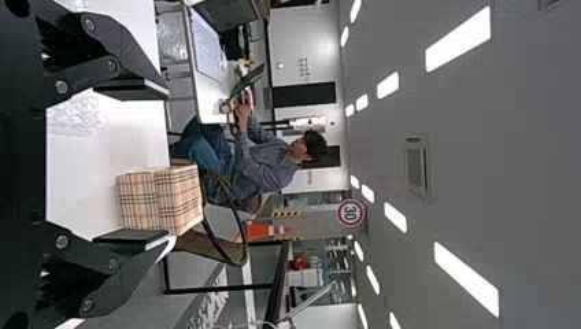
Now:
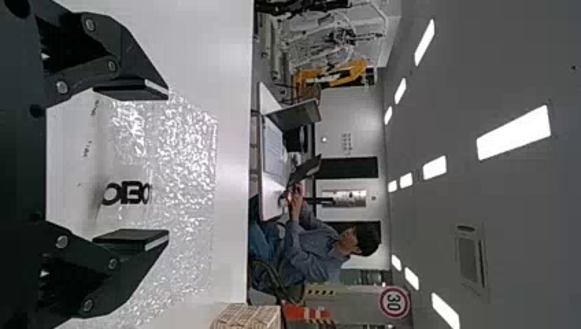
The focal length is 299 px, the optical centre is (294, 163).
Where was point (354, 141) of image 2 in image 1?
[311, 66]
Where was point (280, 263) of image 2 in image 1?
[233, 177]
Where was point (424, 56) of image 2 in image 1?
out of view
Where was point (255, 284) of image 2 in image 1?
[211, 199]
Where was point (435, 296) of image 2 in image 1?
[386, 205]
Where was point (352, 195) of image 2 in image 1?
[311, 121]
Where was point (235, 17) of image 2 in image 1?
out of view
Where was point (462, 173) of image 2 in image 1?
[412, 88]
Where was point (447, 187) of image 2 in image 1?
[398, 103]
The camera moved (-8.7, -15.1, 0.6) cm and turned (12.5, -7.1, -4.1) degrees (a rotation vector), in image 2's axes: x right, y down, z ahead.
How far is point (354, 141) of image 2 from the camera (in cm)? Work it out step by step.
Same point in image 1: (311, 66)
Lens distortion: small
With the camera's turn undone = (311, 66) rotated by (-12.5, 7.1, 4.1) degrees = (352, 136)
Disparity in y = 136 - 141 = -5 px, too small to triangulate
Estimated depth ≈ 791.3 cm
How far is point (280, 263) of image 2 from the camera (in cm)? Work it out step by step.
Same point in image 1: (233, 177)
Lens distortion: small
With the camera's turn undone = (233, 177) rotated by (-12.5, 7.1, 4.1) degrees = (266, 240)
Disparity in y = 240 - 263 = -23 px
Pixels from centre = 240 - 163 = 77 px
Depth = (focal length × move down - pixels from centre × move ahead) / disparity = (299 × (-15.1) - 77 × 0.6) / (-23) = (-4514.9 - 46.2) / (-23) = -4561.1 / (-23) = 198.3 cm
